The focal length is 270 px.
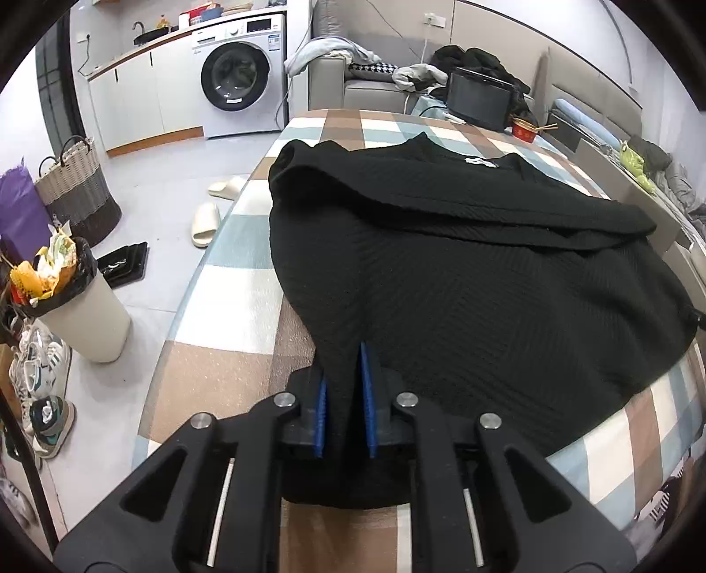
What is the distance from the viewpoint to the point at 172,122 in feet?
5.550

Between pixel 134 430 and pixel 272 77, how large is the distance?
2.008 m

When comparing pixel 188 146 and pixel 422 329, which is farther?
pixel 188 146

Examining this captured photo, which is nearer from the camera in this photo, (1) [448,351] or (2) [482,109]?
(1) [448,351]

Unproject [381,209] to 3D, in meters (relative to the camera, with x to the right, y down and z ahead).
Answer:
(0.025, -0.048, 0.181)

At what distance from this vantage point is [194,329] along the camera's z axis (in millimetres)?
167

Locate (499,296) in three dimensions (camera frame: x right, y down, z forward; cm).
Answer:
(10.5, 1.2, 16.4)

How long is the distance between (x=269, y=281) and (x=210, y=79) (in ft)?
6.737

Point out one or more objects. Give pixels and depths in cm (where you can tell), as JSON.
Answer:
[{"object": "bin", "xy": [74, 303]}, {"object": "dark monitor", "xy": [478, 99], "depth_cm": 79.0}, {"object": "white neck label", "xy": [480, 161]}, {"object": "checked tablecloth", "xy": [238, 300], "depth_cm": 18.6}, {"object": "red bowl", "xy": [524, 130], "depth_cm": 81.0}, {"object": "woven basket", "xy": [76, 189]}]

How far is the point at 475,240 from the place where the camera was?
0.635ft

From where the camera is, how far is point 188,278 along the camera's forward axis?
84.7 centimetres

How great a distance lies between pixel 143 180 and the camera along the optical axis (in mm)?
1388

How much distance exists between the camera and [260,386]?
0.146 metres

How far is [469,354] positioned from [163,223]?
1347mm

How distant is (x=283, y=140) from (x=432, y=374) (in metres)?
0.385

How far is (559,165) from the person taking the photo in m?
0.435

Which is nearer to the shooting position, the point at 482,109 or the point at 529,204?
the point at 529,204

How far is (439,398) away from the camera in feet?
0.398
